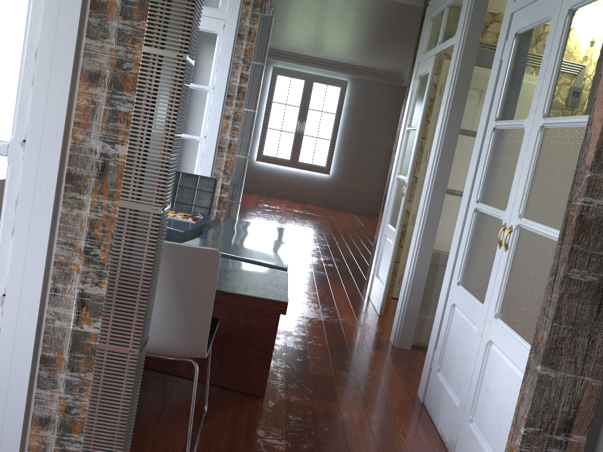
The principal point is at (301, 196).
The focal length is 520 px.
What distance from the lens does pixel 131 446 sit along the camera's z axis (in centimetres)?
209

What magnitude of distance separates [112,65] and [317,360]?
2428mm

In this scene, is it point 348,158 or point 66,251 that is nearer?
point 66,251

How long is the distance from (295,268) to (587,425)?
4113 mm

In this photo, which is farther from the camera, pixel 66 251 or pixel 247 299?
pixel 247 299

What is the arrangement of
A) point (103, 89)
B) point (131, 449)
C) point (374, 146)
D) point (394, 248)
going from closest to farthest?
point (103, 89)
point (131, 449)
point (394, 248)
point (374, 146)

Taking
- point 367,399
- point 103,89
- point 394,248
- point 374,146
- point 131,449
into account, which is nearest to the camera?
point 103,89

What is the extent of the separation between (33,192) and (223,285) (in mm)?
1016

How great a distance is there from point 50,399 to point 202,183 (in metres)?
2.60

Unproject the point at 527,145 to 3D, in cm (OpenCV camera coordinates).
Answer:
(99, -23, 228)

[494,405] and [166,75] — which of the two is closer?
[166,75]

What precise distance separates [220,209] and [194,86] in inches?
42.2

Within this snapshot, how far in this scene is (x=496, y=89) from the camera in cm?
276

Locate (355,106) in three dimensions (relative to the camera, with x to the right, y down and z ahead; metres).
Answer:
(1.15, -1.89, 10.97)

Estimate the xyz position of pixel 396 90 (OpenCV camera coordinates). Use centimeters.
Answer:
(199, -223, 1095)

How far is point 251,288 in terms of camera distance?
89.2 inches

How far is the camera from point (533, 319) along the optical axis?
199 centimetres

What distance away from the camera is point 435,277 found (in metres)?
3.81

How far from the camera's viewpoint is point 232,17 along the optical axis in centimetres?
434

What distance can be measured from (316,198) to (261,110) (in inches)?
86.1

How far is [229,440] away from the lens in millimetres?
2263

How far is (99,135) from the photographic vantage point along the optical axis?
1359 millimetres

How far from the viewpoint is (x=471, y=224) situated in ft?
9.05
